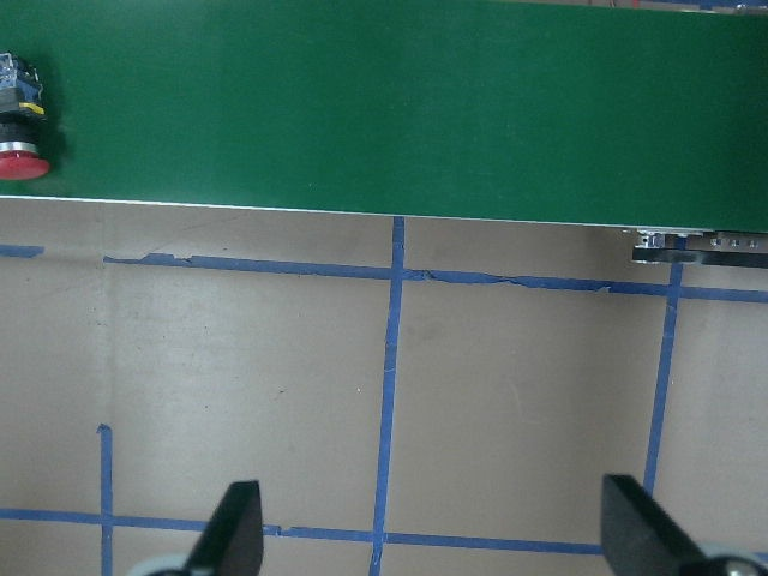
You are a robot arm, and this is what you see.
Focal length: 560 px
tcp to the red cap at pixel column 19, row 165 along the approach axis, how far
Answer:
227 millimeters
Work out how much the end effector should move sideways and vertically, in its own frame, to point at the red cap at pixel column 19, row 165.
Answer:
259 millimeters left and 116 millimeters up
